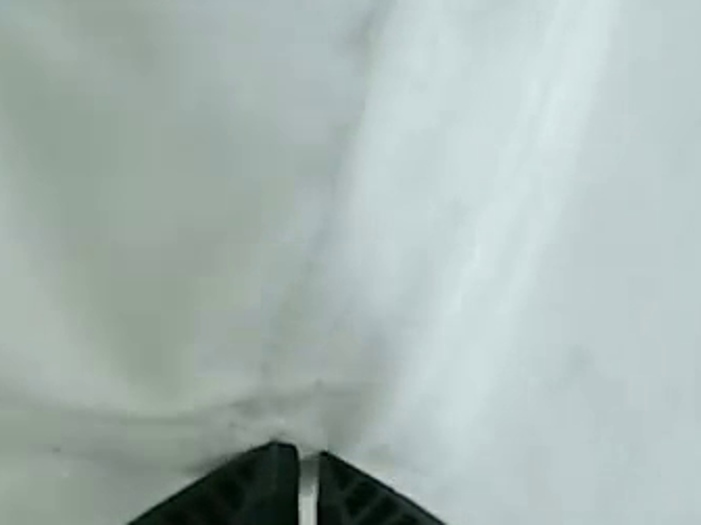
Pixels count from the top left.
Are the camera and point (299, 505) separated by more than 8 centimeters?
yes
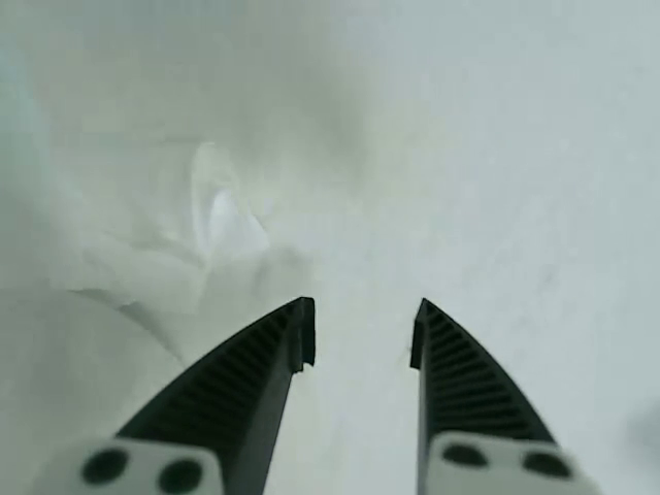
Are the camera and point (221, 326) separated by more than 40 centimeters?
no
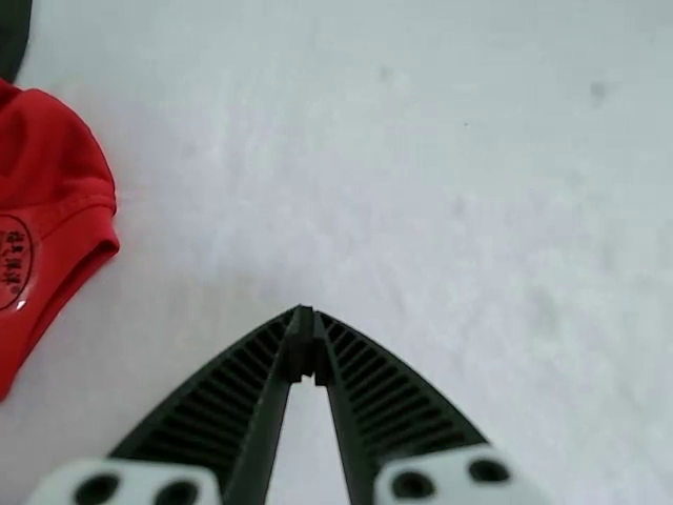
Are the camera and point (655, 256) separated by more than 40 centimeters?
no
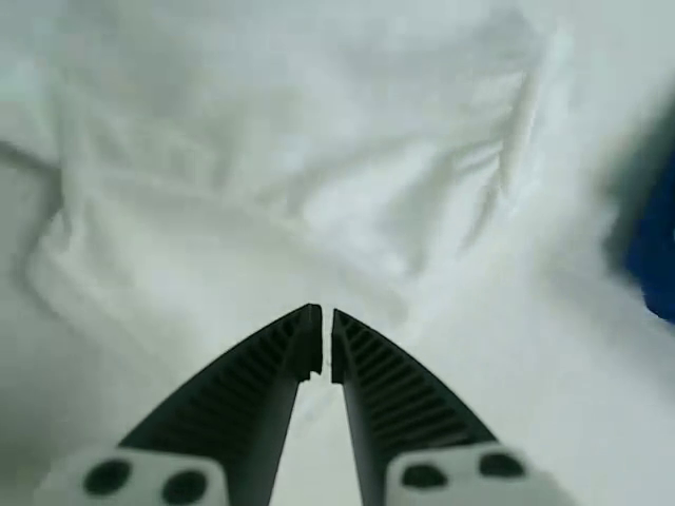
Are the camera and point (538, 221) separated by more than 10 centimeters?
yes
